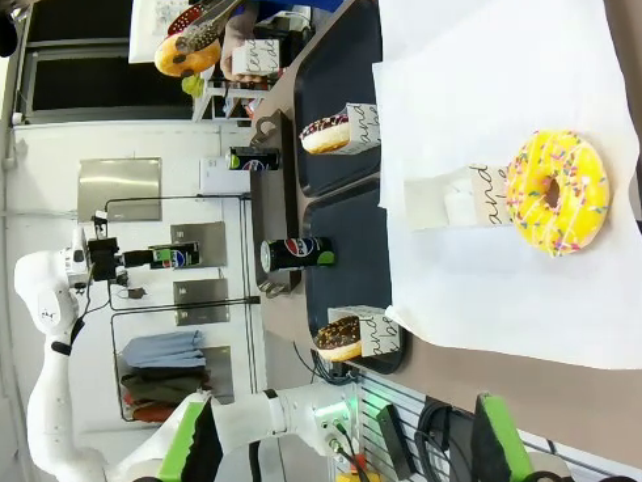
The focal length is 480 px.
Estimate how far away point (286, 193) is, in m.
0.886
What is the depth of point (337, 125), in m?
0.590
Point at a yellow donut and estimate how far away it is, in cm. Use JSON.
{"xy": [561, 228], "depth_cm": 29.5}
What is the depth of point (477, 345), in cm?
41.9
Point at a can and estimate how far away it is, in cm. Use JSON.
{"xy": [282, 254], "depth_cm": 69.2}
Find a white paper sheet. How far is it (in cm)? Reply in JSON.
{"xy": [518, 67], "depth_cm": 34.4}
